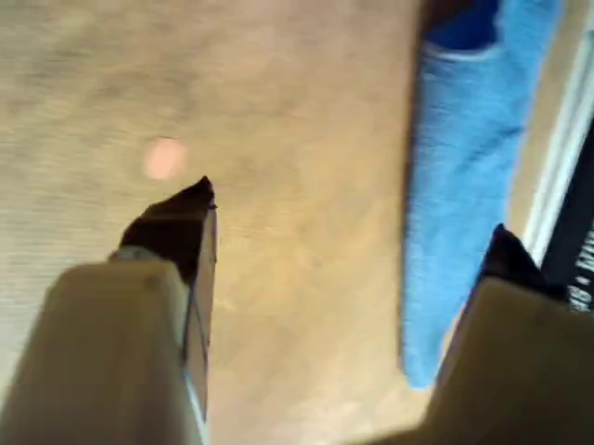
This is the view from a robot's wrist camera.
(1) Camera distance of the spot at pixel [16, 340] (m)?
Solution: 0.118 m
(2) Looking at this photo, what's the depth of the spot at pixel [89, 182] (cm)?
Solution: 11.5 cm
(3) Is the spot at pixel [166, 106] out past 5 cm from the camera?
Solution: yes
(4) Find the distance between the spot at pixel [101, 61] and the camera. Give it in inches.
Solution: 4.2 in
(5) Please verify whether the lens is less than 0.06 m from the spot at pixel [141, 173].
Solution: no
